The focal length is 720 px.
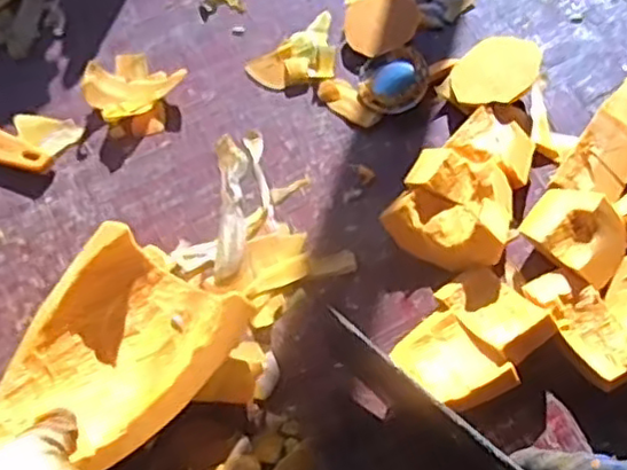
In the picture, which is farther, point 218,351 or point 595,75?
point 595,75

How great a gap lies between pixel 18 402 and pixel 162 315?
96 millimetres

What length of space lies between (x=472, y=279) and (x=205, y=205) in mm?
227

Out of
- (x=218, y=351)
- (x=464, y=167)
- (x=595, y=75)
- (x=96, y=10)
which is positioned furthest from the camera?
(x=96, y=10)

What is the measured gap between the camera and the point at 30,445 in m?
0.421

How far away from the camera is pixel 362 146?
61.3 centimetres

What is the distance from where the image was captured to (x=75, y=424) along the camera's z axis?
461 millimetres

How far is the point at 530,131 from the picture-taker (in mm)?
585

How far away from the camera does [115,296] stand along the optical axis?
20.40 inches

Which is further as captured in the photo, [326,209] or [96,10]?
[96,10]

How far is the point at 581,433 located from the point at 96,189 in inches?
16.85

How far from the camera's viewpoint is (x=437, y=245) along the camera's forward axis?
0.531 metres

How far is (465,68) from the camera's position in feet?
2.015

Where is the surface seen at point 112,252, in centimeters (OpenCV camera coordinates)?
(-12.6, 1.1, 51.4)

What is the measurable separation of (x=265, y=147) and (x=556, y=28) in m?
0.288

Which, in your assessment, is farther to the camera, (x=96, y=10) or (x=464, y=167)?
(x=96, y=10)

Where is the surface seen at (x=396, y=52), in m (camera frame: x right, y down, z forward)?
(0.074, -0.162, 0.638)

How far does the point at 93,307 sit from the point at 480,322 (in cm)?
25.4

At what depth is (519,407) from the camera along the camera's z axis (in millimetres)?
482

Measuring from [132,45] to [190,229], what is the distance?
8.78 inches

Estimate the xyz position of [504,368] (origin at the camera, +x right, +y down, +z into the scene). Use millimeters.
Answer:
(126, 88, 463)

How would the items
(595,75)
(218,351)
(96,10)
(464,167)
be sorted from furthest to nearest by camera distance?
(96,10), (595,75), (464,167), (218,351)

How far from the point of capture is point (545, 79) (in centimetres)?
61.8
